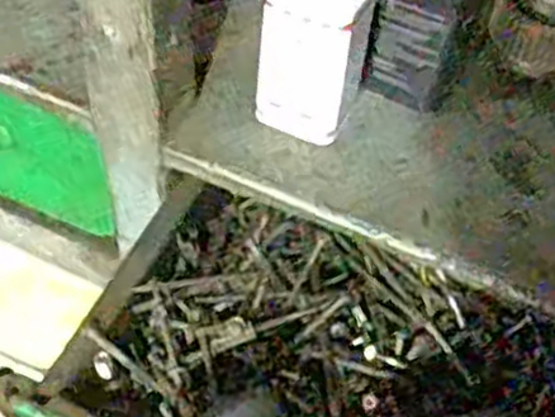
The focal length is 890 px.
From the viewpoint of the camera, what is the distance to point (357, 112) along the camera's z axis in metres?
0.51

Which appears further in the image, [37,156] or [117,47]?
[37,156]

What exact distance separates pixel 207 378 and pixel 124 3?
0.20m

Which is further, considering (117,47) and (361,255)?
(361,255)

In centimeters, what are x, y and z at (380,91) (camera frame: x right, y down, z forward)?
(6.1, -6.9, 52.1)

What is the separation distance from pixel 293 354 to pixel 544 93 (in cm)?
21.4

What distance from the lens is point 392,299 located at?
48.7cm

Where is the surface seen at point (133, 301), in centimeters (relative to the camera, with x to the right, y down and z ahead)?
(-7.7, 5.0, 48.9)

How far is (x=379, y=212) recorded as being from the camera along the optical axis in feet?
1.56

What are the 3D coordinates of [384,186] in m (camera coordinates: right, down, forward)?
(0.059, -0.012, 0.487)

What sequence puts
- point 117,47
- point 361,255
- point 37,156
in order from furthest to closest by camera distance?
point 37,156 > point 361,255 > point 117,47

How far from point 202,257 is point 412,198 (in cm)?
12.8

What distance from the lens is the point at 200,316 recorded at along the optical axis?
498 millimetres

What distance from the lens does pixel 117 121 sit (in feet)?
1.61

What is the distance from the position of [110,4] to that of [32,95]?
11.8cm

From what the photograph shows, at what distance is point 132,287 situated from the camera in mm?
492

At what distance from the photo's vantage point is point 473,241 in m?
0.48

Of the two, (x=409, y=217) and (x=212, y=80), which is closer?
(x=409, y=217)

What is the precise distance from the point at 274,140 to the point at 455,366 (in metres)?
0.16

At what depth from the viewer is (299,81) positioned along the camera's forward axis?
18.83 inches

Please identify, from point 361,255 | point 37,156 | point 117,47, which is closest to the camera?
point 117,47

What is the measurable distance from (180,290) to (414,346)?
13.4 cm

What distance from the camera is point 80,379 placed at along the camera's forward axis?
1.556 ft
